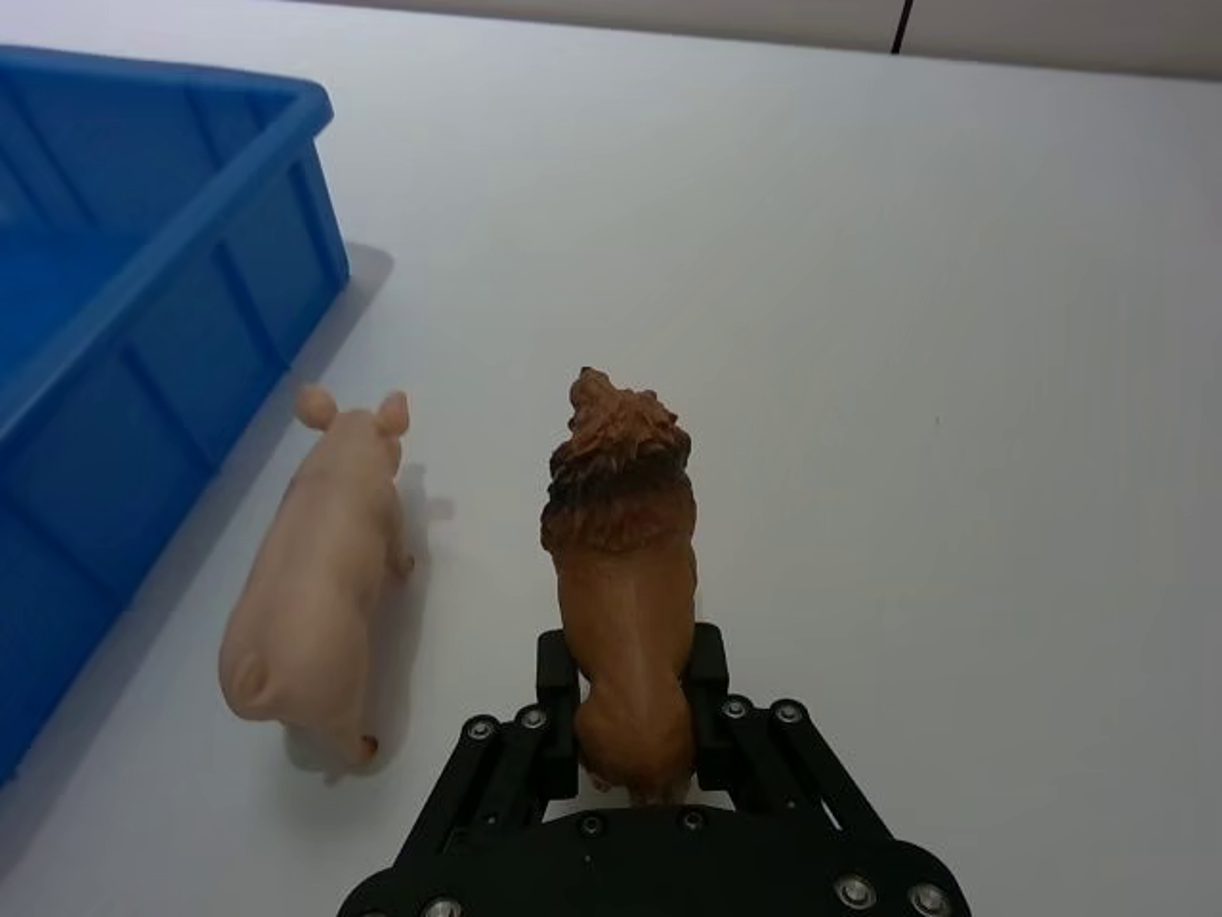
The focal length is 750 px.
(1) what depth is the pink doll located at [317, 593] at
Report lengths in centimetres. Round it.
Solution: 16 cm
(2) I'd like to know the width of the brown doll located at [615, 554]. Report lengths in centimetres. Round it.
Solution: 3 cm
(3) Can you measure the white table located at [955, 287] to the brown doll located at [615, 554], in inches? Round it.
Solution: 9 in
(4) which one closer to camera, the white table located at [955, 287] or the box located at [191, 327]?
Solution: the box
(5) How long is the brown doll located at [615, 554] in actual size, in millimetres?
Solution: 80 mm
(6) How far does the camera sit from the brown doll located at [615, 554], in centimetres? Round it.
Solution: 15 cm
